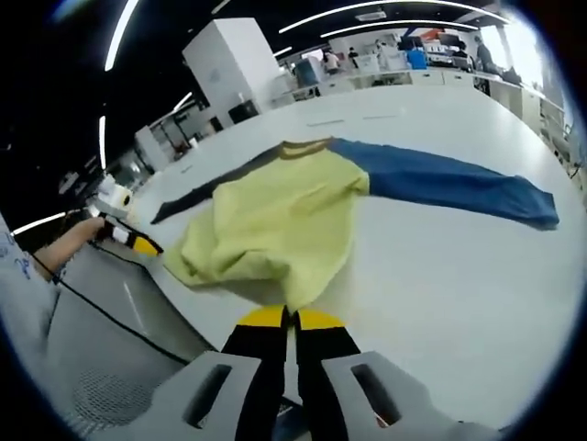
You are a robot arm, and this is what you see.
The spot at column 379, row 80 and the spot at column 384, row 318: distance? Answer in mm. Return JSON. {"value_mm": 5055}
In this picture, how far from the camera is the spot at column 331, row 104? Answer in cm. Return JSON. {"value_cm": 69.3}
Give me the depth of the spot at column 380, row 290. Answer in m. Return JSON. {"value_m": 0.140}
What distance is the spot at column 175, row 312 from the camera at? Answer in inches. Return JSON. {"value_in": 8.3}
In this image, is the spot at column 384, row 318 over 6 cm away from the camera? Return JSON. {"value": true}
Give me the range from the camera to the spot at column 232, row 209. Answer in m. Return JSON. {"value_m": 0.321}
